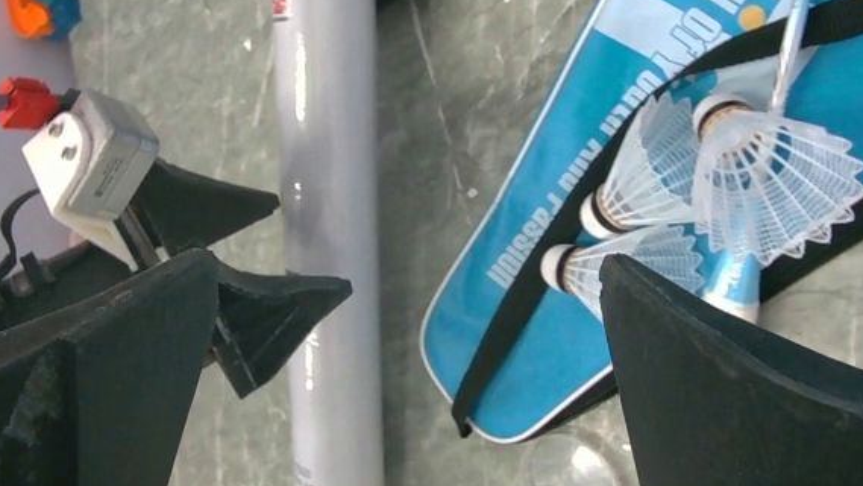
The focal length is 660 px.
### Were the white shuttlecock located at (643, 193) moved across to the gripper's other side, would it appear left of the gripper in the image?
Yes.

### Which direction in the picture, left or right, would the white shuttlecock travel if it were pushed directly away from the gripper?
Right.

